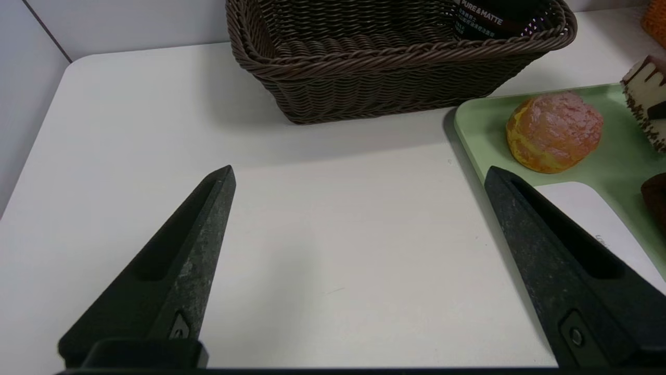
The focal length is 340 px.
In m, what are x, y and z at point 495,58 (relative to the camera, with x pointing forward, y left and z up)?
(0.278, -0.138, 0.106)

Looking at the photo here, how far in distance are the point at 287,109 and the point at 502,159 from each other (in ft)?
0.70

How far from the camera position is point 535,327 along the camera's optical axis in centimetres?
24.1

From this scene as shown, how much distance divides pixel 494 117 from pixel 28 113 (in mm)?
489

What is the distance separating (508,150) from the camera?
32.7 cm

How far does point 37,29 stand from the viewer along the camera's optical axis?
37.4 centimetres

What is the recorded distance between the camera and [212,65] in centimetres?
40.4

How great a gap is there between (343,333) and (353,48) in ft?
1.03

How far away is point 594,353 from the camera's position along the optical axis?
6.9cm

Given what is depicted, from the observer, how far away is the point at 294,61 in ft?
0.84

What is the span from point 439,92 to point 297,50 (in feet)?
0.57

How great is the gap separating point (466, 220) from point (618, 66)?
31.5 cm

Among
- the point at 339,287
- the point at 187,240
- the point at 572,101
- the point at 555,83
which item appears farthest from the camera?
the point at 555,83

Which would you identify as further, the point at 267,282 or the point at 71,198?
the point at 71,198

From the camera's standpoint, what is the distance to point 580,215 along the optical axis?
0.26 m

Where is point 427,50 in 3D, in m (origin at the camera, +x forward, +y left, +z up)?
(0.264, -0.077, 0.106)

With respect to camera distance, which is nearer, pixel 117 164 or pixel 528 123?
pixel 528 123

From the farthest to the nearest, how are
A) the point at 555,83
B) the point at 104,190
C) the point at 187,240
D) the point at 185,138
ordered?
1. the point at 555,83
2. the point at 185,138
3. the point at 104,190
4. the point at 187,240

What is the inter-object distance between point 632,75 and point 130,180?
502mm

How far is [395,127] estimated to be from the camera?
347mm

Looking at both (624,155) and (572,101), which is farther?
(624,155)

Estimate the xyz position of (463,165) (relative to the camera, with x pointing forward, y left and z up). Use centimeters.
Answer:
(32.1, -12.8, 1.9)

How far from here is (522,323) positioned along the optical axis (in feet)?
0.79
